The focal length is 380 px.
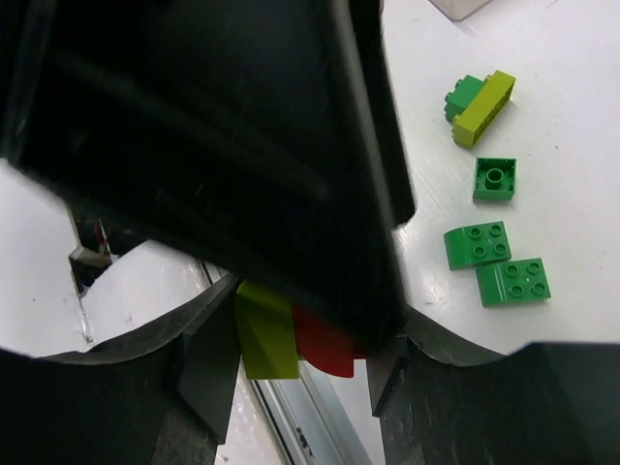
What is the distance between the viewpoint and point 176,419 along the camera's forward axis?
2.99 inches

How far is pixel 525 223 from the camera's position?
0.322m

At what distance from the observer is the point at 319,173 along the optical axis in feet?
0.228

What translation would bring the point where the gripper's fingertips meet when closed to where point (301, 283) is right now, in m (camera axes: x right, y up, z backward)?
(0.002, 0.008, 0.070)

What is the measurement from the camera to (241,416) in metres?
0.337

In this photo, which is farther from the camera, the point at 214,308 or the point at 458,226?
the point at 458,226

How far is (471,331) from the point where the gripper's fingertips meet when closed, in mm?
217

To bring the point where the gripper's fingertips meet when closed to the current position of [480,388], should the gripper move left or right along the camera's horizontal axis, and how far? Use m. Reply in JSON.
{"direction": "right", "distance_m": 0.025}

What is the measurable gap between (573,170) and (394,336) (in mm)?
321

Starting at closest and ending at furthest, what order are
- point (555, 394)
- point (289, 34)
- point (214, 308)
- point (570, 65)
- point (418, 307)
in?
point (555, 394) < point (289, 34) < point (214, 308) < point (418, 307) < point (570, 65)

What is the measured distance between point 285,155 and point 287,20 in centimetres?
2.2

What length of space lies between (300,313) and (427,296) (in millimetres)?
233

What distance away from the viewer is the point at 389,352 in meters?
0.086

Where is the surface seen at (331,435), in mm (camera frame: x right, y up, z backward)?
(11, -175, -320)

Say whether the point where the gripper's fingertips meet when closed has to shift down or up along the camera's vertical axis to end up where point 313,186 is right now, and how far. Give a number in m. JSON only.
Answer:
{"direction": "up", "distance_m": 0.027}

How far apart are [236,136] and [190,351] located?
0.155 ft

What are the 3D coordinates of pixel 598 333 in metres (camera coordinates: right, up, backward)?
(0.212, -0.079, -0.284)

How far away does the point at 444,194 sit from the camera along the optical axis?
34.9 centimetres

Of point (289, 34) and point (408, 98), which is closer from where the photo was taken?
point (289, 34)

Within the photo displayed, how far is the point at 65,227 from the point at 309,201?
503 millimetres

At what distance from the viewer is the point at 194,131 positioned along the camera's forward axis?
0.070 metres

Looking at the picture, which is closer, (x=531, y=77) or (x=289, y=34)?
(x=289, y=34)

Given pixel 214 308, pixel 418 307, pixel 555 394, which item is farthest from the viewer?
pixel 418 307

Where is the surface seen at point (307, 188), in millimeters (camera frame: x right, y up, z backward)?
(-2, 8, -71)

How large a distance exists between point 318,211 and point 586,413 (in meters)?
0.052

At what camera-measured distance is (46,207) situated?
0.484m

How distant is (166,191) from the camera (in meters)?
0.074
